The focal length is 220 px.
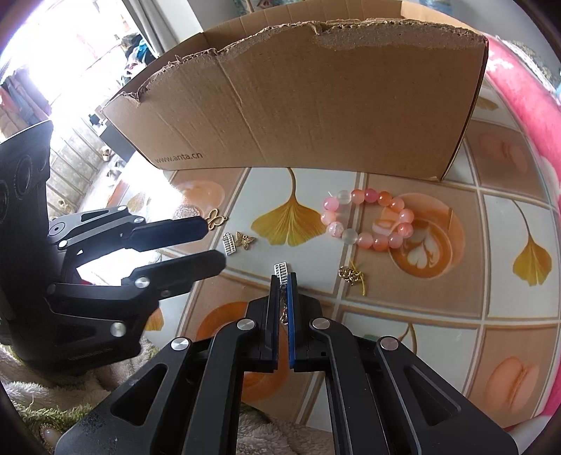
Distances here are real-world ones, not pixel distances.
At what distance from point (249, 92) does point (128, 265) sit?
19.4cm

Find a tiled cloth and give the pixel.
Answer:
(508,228)

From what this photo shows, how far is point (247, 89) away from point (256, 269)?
0.113m

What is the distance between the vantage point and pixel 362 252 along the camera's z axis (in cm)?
12.5

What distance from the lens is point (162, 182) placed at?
0.704ft

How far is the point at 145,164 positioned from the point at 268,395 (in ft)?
1.017

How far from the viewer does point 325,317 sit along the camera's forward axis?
0.082m

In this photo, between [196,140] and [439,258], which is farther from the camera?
[196,140]

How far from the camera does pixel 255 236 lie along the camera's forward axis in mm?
150

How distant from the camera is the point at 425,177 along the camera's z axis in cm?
13.0

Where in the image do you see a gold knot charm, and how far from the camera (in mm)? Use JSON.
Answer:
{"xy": [352, 275], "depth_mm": 120}

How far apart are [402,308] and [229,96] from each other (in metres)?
0.162

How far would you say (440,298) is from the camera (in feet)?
0.324

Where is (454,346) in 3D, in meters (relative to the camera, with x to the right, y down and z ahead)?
(0.097, 0.068, 0.083)

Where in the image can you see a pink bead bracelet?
(368, 222)

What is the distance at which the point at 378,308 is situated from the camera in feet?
0.355

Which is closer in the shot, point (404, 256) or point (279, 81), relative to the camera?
point (279, 81)

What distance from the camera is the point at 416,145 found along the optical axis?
0.107 m

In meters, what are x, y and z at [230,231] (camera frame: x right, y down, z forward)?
(-0.043, 0.001, 0.157)

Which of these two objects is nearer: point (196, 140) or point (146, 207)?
point (196, 140)

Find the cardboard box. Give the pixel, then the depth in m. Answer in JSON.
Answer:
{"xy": [316, 98], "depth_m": 0.101}
